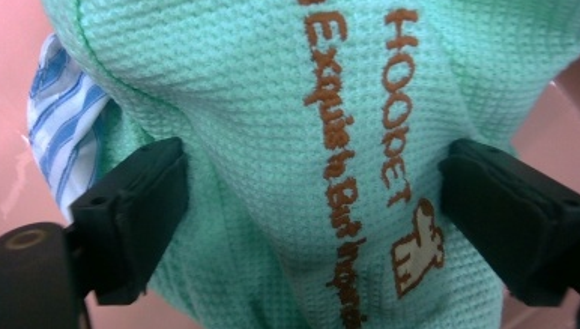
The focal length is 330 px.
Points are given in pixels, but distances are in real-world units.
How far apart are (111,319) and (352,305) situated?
90mm

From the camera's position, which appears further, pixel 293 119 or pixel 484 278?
pixel 484 278

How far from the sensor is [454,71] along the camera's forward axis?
0.069m

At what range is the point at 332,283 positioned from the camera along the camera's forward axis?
0.076 metres

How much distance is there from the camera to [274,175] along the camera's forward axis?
64 millimetres

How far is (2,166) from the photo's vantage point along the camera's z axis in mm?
107

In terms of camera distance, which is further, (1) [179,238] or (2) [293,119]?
(1) [179,238]

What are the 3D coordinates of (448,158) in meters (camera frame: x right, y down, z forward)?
(0.037, -0.001, 0.075)

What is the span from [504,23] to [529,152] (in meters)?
0.054

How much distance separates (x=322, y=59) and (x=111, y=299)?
0.059 m

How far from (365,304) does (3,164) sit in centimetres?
12.1

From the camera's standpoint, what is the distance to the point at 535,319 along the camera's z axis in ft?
0.343

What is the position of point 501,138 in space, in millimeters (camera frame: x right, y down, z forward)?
(52, -6, 80)

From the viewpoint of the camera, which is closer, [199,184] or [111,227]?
[111,227]

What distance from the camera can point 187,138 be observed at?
0.077 m

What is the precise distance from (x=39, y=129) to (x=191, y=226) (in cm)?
4.6

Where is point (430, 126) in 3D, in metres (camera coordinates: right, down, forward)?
(0.030, -0.008, 0.070)

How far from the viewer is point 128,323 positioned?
0.381 ft

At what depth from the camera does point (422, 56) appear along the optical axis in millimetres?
63

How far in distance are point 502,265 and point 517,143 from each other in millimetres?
53

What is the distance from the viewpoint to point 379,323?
0.080 m
